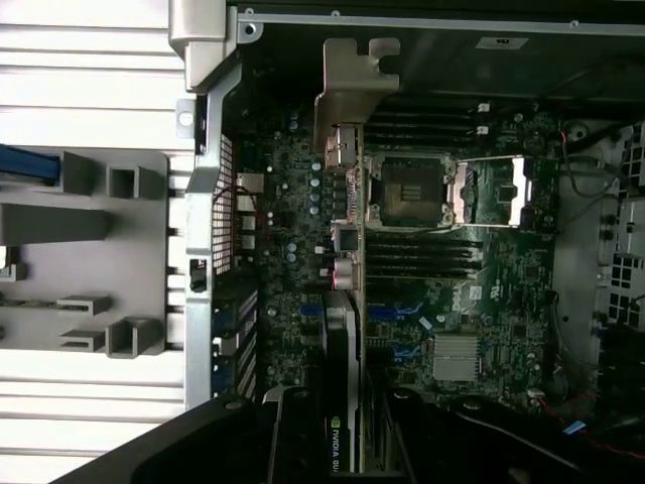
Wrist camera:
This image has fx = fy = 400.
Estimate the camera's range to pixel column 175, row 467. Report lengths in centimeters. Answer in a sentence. Pixel column 175, row 467 is at a depth of 8.0 cm.
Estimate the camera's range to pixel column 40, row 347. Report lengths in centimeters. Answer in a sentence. Pixel column 40, row 347 is at a depth of 40.8 cm.
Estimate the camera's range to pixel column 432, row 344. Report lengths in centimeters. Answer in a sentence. Pixel column 432, row 344 is at a depth of 38.8 cm.
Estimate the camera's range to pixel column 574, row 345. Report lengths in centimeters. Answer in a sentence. Pixel column 574, row 345 is at a depth of 39.7 cm.
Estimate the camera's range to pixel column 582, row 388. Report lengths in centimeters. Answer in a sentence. Pixel column 582, row 388 is at a depth of 39.2 cm.
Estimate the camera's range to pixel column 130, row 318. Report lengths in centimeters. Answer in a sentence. Pixel column 130, row 318 is at a depth of 40.3 cm.
